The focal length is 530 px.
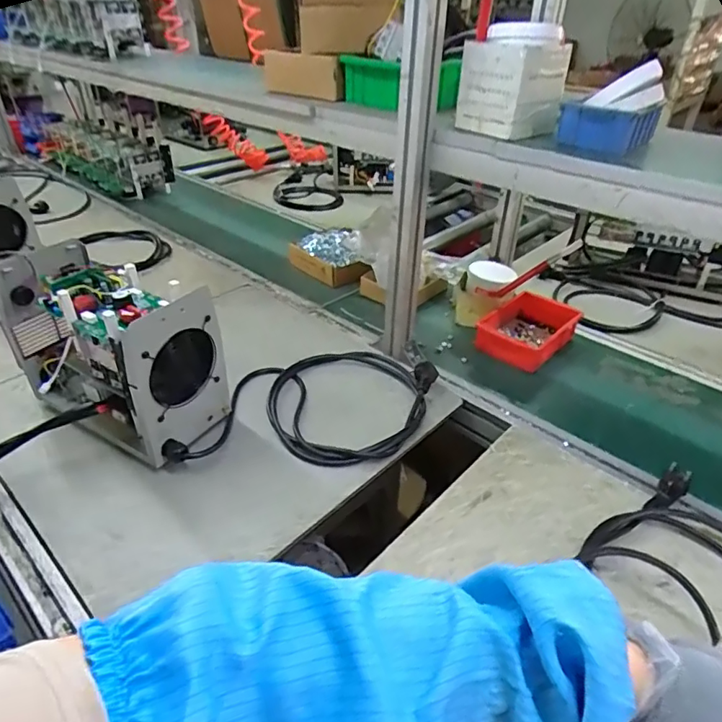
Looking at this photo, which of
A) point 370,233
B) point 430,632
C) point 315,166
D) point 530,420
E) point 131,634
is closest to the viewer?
point 131,634

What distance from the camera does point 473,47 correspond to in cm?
68.7

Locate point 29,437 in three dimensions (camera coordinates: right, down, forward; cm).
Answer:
(-45.3, 10.5, 72.1)

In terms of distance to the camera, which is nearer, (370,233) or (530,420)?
(530,420)

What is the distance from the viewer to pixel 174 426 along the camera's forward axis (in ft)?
2.422

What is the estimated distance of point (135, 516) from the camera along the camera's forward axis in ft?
2.306

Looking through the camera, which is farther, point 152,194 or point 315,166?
point 315,166

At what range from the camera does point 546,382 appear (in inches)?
37.63

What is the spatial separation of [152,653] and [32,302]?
29.27 inches

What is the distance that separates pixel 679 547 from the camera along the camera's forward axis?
0.651 metres

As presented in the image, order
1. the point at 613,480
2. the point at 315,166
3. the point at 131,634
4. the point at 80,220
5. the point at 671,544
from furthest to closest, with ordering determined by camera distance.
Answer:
the point at 315,166
the point at 80,220
the point at 613,480
the point at 671,544
the point at 131,634

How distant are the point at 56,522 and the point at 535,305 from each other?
920mm

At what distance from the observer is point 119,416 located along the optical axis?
78.4 centimetres

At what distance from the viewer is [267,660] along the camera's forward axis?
0.735 ft

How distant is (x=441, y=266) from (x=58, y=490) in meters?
0.829

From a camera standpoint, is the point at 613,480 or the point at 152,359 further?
the point at 613,480

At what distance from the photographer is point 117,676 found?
0.202 m

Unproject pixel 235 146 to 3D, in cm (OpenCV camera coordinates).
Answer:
(-47.5, -81.4, 200.0)

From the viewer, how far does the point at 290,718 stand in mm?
220

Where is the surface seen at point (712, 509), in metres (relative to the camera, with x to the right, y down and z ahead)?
(0.463, 0.196, 0.694)

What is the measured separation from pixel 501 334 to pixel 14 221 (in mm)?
1025

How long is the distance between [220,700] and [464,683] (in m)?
0.102

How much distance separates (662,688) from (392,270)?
29.03 inches
